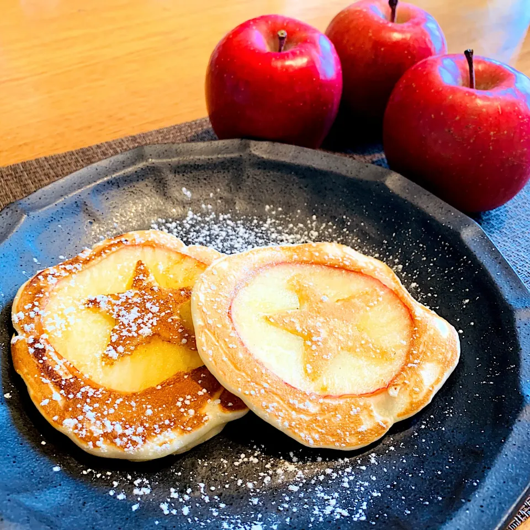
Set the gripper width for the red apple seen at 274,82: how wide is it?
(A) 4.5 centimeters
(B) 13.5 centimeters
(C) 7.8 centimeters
C
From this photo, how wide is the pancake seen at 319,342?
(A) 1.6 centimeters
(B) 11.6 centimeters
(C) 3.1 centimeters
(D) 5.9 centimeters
B
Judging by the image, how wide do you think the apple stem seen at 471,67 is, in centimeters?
0.3 centimeters.
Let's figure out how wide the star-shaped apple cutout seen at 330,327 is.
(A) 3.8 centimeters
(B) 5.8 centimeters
B
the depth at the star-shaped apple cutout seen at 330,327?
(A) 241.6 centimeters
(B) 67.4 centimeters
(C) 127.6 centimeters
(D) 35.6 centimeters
D
